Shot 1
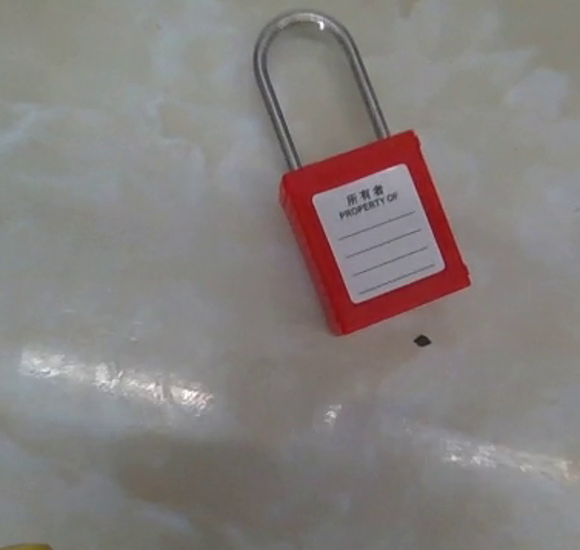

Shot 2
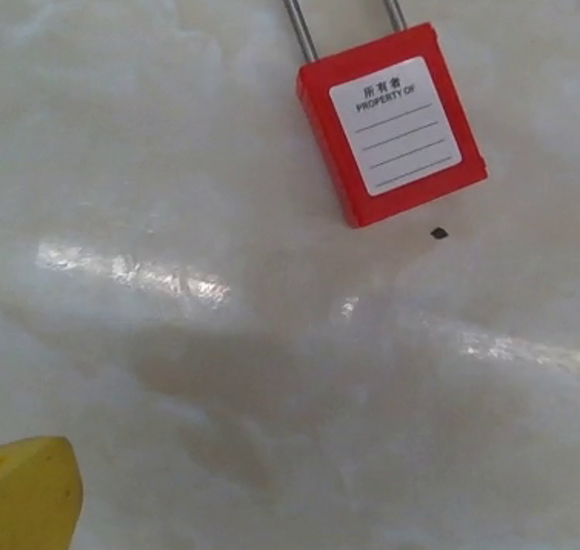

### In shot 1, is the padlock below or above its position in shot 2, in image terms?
Below.

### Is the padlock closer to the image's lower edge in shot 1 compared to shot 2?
Yes.

